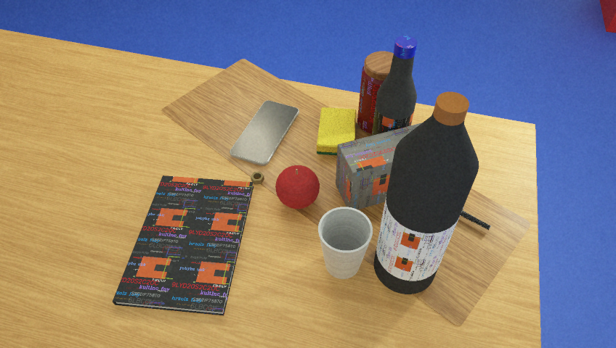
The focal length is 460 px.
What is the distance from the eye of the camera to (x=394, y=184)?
50.6 centimetres

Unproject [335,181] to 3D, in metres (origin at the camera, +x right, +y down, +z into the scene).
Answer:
(0.046, 0.012, 0.759)

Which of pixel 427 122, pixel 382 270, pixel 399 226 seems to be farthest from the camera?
pixel 382 270

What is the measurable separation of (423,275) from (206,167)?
15.94 inches

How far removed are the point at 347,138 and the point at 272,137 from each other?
135 mm

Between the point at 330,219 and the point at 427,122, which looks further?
the point at 330,219

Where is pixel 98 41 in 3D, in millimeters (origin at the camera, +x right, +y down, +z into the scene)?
(-1073, -679, 2373)

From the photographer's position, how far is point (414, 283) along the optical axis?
0.617m

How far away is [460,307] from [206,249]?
0.366 metres

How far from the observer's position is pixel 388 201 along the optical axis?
53.9cm

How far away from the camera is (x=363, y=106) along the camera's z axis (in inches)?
31.59

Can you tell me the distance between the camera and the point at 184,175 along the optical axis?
786 mm

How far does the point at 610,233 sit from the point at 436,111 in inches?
59.07

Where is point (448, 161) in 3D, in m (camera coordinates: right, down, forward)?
(0.137, -0.012, 0.451)

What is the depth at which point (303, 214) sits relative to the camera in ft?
2.394

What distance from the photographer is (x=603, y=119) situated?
195.0cm

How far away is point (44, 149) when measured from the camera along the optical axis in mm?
830

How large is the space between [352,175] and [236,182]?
0.207 meters

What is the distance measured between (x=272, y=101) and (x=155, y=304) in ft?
1.423

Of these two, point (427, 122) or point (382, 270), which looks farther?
point (382, 270)

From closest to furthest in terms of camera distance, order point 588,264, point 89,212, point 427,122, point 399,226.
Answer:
point 427,122 → point 399,226 → point 89,212 → point 588,264

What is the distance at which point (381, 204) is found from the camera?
74.0 centimetres
